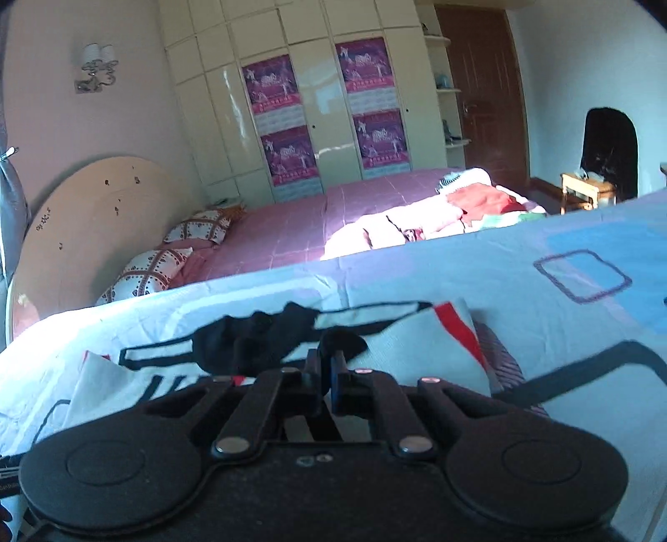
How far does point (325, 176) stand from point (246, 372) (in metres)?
2.303

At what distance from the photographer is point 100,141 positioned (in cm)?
119.6

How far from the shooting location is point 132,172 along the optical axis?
1425 millimetres

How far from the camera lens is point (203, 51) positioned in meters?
1.792

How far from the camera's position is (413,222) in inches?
43.37

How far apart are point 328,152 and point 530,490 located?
2.493 m

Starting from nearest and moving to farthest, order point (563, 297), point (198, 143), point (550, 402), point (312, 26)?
point (550, 402), point (563, 297), point (312, 26), point (198, 143)

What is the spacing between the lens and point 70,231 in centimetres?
96.7

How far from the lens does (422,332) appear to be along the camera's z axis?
0.851 feet

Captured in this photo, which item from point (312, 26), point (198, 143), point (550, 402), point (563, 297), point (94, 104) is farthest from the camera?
point (198, 143)

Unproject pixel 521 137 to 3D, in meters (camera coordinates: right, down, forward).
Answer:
(2.006, -1.513, 2.465)

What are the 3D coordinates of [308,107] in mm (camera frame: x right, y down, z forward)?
(-142, -1357, 2102)

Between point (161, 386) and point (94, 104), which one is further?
point (94, 104)

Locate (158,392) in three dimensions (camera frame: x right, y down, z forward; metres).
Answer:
(-0.180, 0.115, 0.283)

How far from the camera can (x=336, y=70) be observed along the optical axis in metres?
1.939

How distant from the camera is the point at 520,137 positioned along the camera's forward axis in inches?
97.19

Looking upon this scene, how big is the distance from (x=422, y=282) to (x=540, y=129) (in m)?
3.189

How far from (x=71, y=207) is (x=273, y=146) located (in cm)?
163.7

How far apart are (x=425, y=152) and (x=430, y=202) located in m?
1.305

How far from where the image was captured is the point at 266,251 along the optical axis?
4.412 feet

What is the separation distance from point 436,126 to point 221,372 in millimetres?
2502

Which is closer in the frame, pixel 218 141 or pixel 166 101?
pixel 166 101

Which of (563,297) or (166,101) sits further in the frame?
(166,101)
